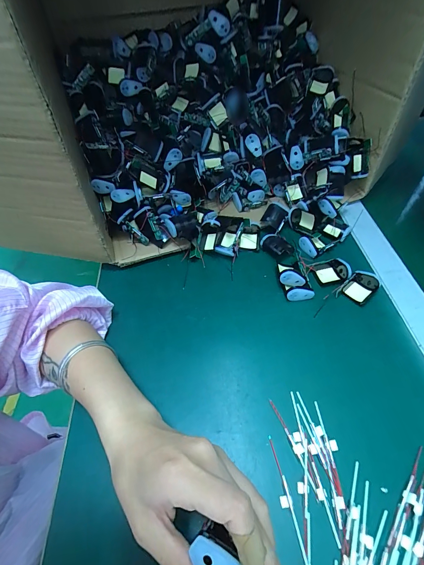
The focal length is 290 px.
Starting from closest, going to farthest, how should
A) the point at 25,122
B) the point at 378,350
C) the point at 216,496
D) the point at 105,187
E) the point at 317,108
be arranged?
the point at 216,496
the point at 25,122
the point at 378,350
the point at 105,187
the point at 317,108

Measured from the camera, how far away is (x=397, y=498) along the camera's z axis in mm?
254

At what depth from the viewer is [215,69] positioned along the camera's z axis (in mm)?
478

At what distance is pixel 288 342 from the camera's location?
1.173ft

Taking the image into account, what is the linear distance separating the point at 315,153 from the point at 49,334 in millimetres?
440

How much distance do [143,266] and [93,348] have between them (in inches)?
6.72

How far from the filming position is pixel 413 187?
0.86 m

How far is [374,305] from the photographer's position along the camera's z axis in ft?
1.24

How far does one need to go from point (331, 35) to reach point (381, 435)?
0.61m

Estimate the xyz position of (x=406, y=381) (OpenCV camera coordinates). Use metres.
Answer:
(0.212, 0.108, 0.318)

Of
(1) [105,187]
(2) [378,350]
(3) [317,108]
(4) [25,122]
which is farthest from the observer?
(3) [317,108]

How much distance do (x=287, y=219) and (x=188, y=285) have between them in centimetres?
19.4

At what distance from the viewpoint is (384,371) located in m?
0.33

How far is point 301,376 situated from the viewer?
32.8 cm

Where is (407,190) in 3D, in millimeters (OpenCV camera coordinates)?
(583, -274, 871)

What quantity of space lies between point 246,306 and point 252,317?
0.02 m

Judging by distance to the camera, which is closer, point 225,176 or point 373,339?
point 373,339

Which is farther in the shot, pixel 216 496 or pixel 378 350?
pixel 378 350

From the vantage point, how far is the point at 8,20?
225 mm

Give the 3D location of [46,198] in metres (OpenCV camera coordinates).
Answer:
(-0.193, -0.098, 0.341)

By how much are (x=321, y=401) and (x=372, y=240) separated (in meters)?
0.27

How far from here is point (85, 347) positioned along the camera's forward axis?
0.29m

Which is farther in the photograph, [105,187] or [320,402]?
[105,187]
